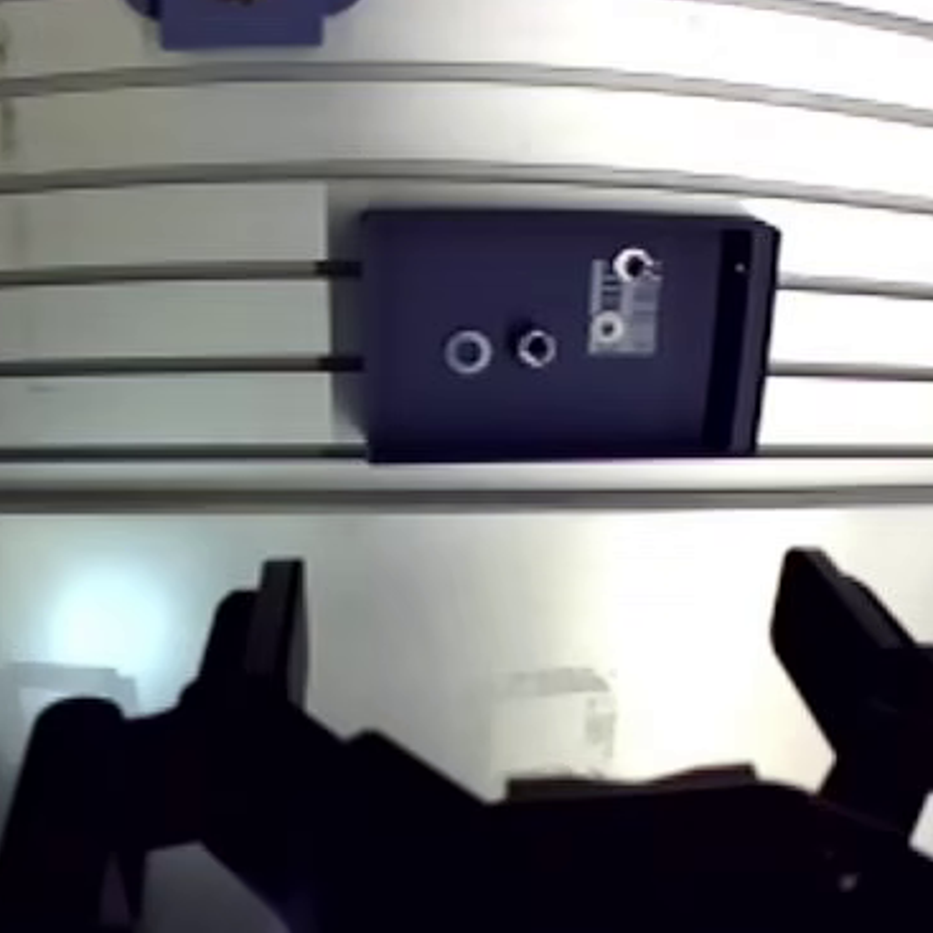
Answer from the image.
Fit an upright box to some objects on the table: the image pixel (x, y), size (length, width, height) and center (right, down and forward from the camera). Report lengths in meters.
1. dark blue plastic tray: [489, 336], [0.206, 0.129, 0.028], [0.052, -0.062, 0.492] m

